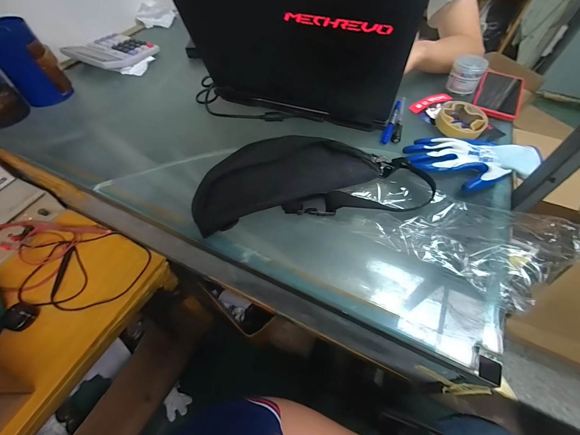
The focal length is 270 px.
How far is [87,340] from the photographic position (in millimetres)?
464

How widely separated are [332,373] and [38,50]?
1.149 meters

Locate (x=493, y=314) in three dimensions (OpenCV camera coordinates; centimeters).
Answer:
(23.6, 11.3, 31.1)

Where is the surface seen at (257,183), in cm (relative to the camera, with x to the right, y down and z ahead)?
(-4.6, -4.8, 38.4)

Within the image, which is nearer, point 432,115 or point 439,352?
point 439,352

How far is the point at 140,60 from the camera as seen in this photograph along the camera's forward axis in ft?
2.108

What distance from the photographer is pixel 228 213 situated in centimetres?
37.9

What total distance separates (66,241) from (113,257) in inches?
4.79

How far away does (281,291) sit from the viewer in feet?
1.311

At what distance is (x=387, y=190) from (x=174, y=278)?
49.3 cm

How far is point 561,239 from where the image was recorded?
0.304m

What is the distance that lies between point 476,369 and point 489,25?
1820mm

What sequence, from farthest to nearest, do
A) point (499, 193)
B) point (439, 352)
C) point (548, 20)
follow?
point (548, 20), point (499, 193), point (439, 352)

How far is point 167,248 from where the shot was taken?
506mm

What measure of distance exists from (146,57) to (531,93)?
5.428 feet

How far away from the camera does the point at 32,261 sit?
549mm

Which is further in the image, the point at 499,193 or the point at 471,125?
the point at 471,125

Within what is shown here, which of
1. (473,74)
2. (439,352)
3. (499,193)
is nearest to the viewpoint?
(439,352)

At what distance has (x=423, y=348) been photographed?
29.8 centimetres

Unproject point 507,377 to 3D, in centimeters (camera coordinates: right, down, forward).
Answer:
(39.0, 28.8, 48.0)

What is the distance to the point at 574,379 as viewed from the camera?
0.467m

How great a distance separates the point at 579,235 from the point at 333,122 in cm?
37.4

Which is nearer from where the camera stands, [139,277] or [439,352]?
[439,352]
